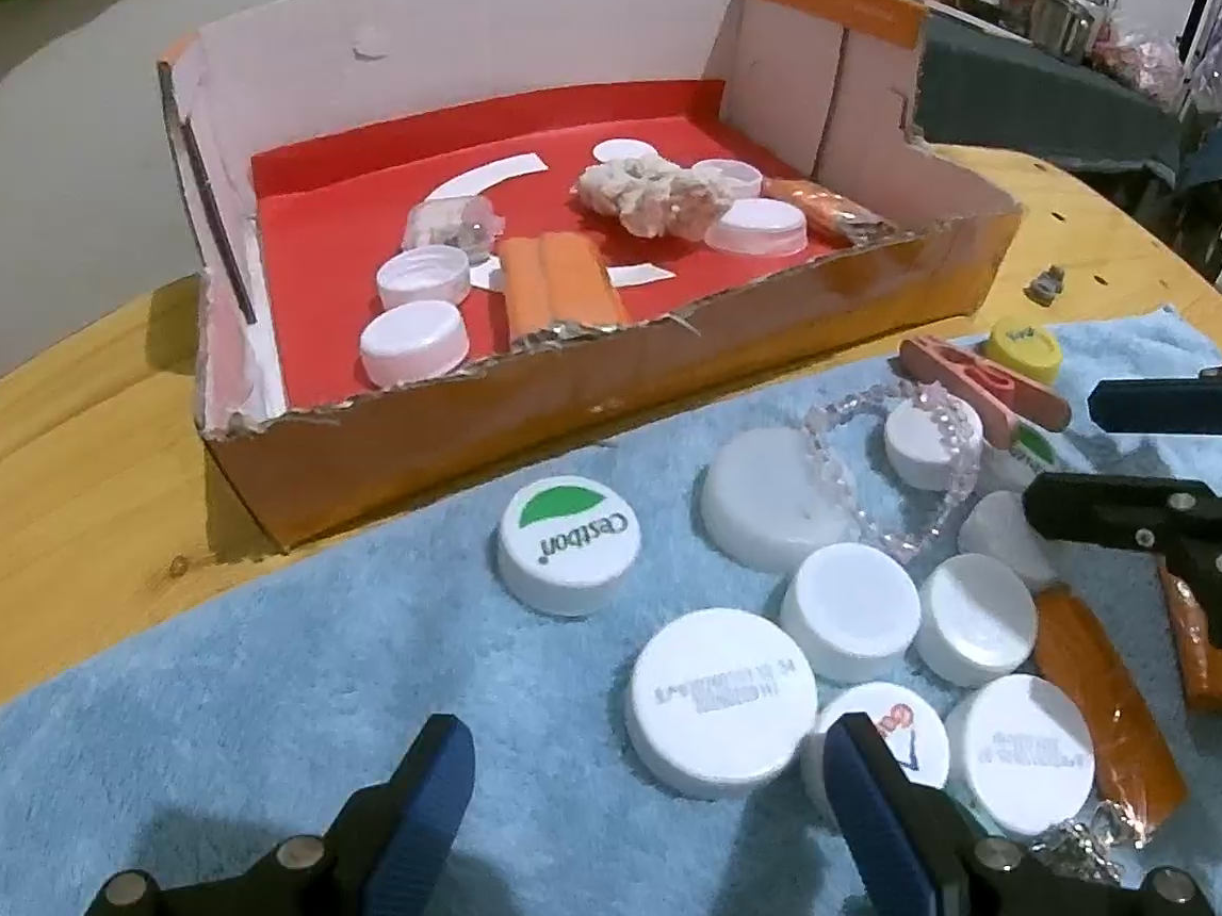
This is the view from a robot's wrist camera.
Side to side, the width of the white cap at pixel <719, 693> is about 3.7 centimetres.
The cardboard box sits 25.1 centimetres from the camera.
